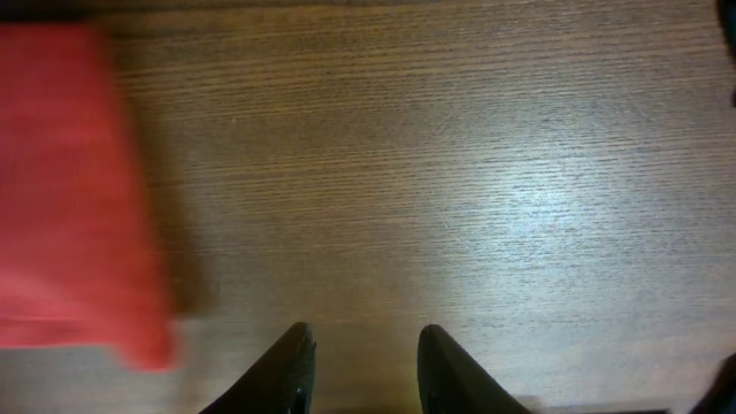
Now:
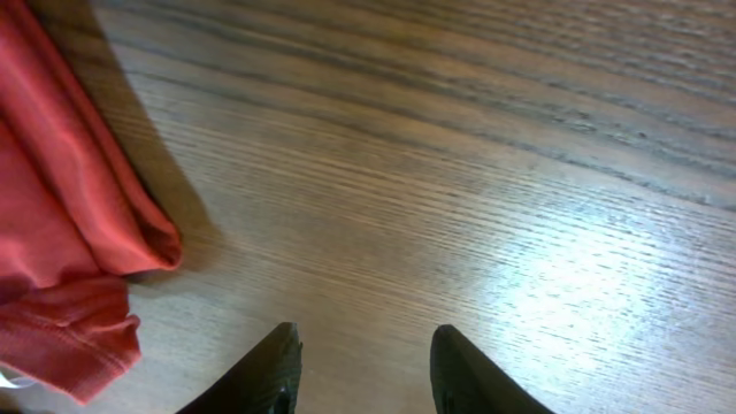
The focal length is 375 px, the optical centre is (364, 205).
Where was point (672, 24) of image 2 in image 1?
out of view
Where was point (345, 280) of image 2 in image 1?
[187, 181]
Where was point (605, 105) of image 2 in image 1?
out of view
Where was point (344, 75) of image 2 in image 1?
out of view
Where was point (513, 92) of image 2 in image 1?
out of view
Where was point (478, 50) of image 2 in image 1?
out of view
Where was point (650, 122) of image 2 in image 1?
out of view
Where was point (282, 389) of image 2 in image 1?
on the gripper
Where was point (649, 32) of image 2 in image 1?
out of view
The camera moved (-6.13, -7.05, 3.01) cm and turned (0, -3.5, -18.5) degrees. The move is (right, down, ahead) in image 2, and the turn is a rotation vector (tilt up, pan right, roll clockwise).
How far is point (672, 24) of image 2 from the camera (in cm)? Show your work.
Same point in image 1: out of view, so can't triangulate
Depth by eye ≈ 9.8 cm
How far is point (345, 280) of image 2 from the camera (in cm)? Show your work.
Same point in image 1: (187, 181)
Lens distortion: small
Without the rotation = (187, 181) rotated by (0, 3.5, 18.5) degrees = (230, 132)
Disparity in y = 132 - 280 = -148 px
Pixels from centre = 132 - 205 = -73 px
Depth = (focal length · move down - pixels from centre · move ahead) / disparity = (375 · (-7.05) - (-73) · 3.01) / (-148) = (-2643.75 - (-219.73)) / (-148) = -2424.02 / (-148) = 16.4 cm
